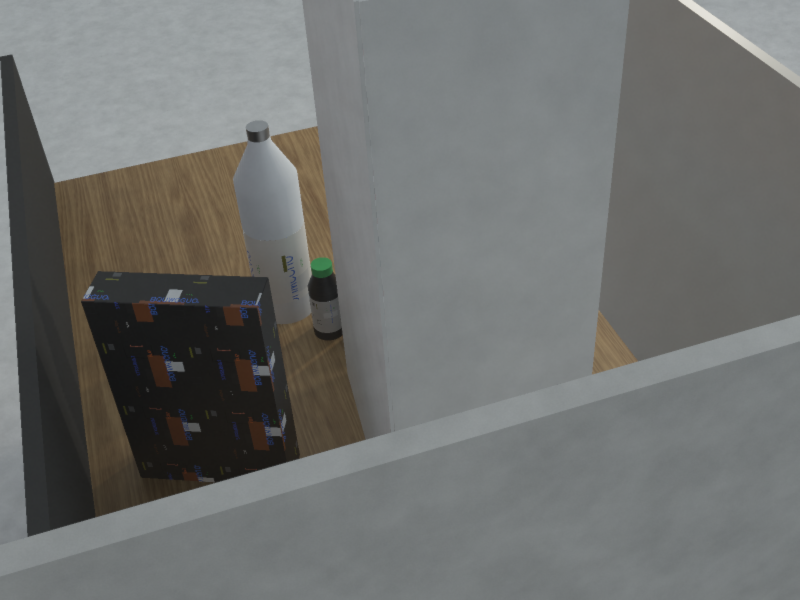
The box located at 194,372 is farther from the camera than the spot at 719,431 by 502 mm.
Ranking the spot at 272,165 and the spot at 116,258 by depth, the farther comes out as the spot at 116,258.
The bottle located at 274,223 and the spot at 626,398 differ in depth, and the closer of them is the spot at 626,398.
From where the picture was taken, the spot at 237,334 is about 1081 mm away.
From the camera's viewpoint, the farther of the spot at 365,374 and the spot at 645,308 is the spot at 645,308.
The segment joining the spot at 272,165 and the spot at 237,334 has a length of 328 mm.
